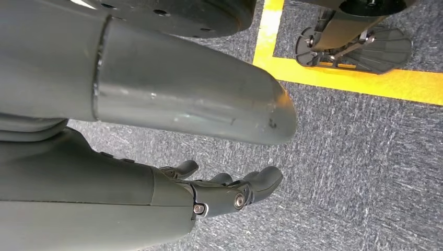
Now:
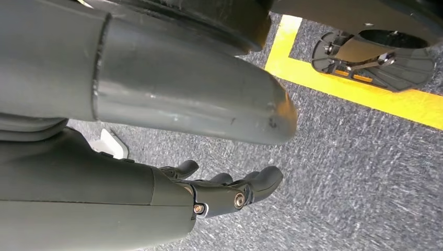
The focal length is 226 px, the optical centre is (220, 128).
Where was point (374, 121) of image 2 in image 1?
[364, 105]
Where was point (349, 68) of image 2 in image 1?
[332, 57]
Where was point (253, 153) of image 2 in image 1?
[252, 156]
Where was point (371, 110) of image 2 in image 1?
[359, 95]
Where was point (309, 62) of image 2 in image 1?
[293, 58]
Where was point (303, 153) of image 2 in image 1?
[301, 148]
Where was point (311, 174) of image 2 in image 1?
[312, 168]
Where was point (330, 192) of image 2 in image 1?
[334, 182]
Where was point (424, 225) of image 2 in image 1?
[430, 199]
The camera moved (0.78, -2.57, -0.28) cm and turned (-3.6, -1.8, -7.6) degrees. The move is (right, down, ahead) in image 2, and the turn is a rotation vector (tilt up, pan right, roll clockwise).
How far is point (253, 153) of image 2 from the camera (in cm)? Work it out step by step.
Same point in image 1: (252, 156)
Lens distortion: small
Without the rotation = (252, 156) rotated by (3.6, 1.8, 7.6) degrees = (256, 146)
Shift in y = 146 - 153 = -7 px, too small to triangulate
Depth by eye: about 76.8 cm
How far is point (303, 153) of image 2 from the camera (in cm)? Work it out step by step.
Same point in image 1: (301, 148)
Lens distortion: small
Without the rotation = (301, 148) rotated by (3.6, 1.8, 7.6) degrees = (306, 145)
Shift in y = 145 - 153 = -8 px, too small to triangulate
Depth by eye: about 66.0 cm
